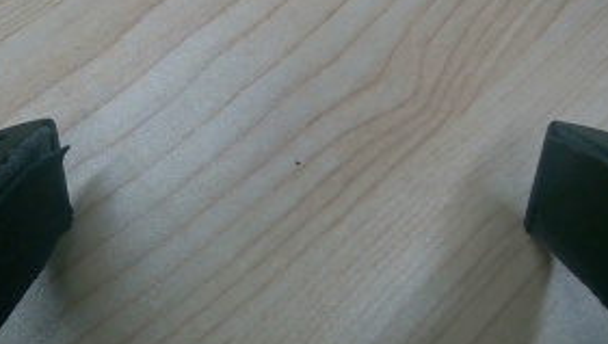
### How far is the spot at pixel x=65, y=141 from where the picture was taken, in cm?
It's 9.8 cm away.

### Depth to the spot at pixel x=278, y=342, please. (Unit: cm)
Around 8.8 cm.

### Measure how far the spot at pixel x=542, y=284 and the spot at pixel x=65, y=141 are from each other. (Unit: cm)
10.1 cm or so.

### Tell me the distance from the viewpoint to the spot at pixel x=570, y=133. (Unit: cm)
About 8.1 cm from the camera.

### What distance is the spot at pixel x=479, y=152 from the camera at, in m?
Somewhere near 0.104 m.

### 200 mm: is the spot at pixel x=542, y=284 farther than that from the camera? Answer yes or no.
No

